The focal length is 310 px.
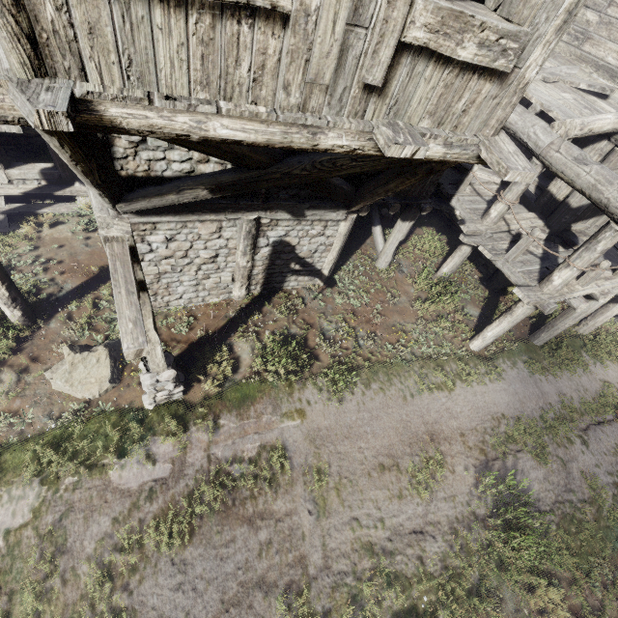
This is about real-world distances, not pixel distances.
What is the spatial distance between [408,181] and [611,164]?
262 inches

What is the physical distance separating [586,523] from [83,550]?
33.4 ft

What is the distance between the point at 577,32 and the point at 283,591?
1472 centimetres

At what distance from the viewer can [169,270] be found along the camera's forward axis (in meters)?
6.88

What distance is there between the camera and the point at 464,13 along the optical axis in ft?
8.53

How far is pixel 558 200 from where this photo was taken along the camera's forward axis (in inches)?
350

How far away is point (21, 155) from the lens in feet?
35.0

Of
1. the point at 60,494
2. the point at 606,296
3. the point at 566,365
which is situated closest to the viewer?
the point at 60,494

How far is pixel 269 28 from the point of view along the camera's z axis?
2355 millimetres

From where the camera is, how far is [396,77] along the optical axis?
2947 millimetres

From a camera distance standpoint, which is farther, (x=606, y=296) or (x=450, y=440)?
(x=606, y=296)

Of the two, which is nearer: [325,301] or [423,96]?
[423,96]

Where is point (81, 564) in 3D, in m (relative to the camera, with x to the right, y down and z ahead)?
(-3.72, 4.17, 5.05)

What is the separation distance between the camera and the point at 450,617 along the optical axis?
5.55m

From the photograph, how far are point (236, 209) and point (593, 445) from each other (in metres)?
10.7

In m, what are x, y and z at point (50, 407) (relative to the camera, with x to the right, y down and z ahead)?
(-5.32, 2.04, 6.37)

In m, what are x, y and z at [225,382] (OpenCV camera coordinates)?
(-1.96, 1.73, 7.24)

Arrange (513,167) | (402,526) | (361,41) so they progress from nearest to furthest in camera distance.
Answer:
(361,41) < (513,167) < (402,526)

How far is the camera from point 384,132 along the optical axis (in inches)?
122

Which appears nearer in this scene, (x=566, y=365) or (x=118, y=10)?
(x=118, y=10)

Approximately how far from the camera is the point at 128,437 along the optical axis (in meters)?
6.16

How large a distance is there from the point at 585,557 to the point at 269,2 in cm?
1076

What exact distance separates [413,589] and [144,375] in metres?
6.39
